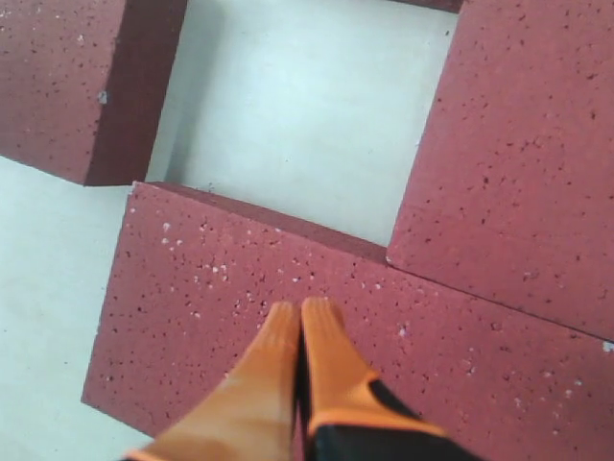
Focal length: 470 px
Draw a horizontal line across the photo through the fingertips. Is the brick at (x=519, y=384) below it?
Yes

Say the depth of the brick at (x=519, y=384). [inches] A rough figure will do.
7 inches

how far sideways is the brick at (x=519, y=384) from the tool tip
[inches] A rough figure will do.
3 inches to the right

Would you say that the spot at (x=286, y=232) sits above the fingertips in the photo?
Yes

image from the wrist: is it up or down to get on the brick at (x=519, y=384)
Down

